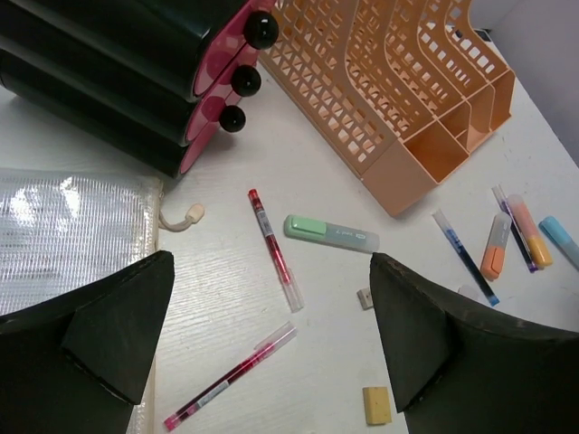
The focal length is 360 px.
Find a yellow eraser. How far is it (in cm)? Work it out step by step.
Location: (376, 401)
Endpoints: (364, 407), (389, 404)
Apparent span = √((389 - 364)² + (407 - 404)²) = 25 px
Real span ≈ 2.4 cm
Depth = focal length · real span / apparent span = 360 · 2.4 / 25 = 34.6 cm
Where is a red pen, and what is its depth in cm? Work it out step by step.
Location: (288, 282)
Endpoints: (253, 189), (298, 309)
Apparent span = √((298 - 253)² + (309 - 189)²) = 128 px
Real span ≈ 14.2 cm
Depth = focal length · real span / apparent span = 360 · 14.2 / 128 = 39.9 cm
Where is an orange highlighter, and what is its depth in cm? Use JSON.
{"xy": [493, 259], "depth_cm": 47.5}
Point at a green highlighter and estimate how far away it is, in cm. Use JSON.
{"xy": [300, 228], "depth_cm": 39.5}
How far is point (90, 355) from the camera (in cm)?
8.8
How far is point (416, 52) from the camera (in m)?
0.492
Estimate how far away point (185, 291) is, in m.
0.339
